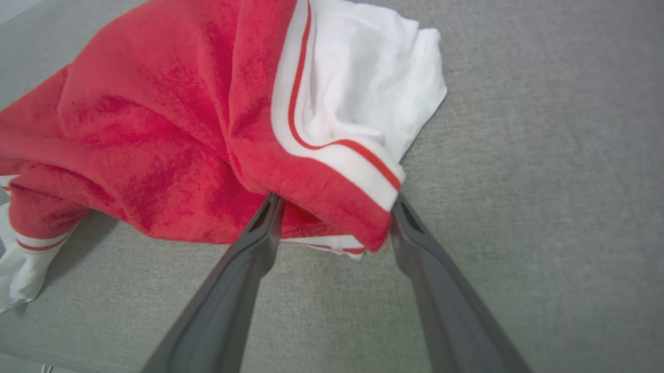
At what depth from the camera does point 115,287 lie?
163mm

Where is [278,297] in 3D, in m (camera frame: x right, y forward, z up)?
(-0.028, 0.138, -0.063)

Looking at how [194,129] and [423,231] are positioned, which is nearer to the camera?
[423,231]

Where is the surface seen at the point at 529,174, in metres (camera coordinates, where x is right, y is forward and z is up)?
(0.097, 0.121, 0.004)

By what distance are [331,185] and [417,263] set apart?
42 mm

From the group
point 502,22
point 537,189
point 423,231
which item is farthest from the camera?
point 502,22

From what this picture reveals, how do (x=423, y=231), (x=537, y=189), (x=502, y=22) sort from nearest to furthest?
(x=423, y=231), (x=537, y=189), (x=502, y=22)

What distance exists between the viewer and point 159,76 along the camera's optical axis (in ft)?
0.433

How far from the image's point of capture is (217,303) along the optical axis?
0.210 feet

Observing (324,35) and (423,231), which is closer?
(423,231)

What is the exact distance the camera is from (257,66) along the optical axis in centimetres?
11.8

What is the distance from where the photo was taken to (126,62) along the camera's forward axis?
13.2cm

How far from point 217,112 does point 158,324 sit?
13.5 cm

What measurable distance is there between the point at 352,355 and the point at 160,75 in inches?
6.94

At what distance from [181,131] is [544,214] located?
18.8cm

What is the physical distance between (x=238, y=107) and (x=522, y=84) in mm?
149

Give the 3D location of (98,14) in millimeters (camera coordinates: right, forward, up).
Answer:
(-256, 264, 187)

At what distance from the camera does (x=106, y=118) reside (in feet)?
0.450

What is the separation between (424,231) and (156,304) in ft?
0.547

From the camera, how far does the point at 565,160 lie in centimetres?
11.8

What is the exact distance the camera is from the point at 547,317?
0.343ft

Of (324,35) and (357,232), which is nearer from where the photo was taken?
(357,232)

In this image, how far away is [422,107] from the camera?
0.435ft
